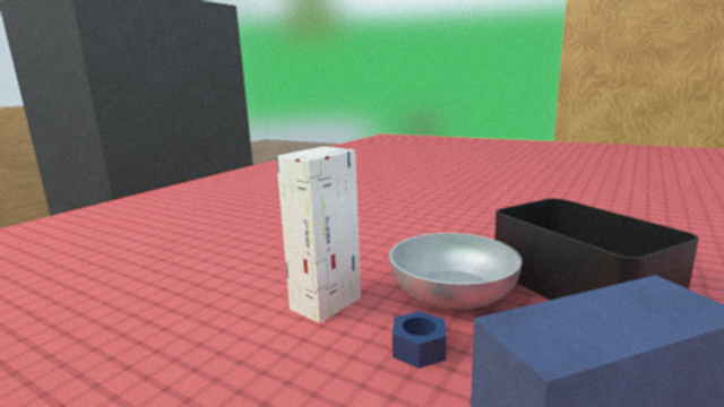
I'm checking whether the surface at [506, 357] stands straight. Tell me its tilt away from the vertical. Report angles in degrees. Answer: 0 deg.
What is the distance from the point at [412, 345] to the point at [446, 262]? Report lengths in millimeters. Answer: 126 mm.
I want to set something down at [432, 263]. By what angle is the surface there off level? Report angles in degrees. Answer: 41 deg.
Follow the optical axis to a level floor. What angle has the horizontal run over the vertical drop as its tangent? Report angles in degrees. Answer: 74 deg.
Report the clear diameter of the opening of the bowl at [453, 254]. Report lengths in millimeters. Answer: 92 mm.
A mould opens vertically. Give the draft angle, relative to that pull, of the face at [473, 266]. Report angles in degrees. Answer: 49 deg.
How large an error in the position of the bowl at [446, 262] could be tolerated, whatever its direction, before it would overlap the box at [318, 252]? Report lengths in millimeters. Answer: 22 mm.
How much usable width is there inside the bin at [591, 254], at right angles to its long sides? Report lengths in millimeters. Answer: 76 mm.
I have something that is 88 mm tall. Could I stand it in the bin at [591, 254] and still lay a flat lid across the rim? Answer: No.
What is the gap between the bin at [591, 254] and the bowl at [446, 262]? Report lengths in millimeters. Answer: 11 mm.
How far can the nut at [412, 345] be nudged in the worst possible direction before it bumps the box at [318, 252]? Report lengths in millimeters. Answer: 53 mm.
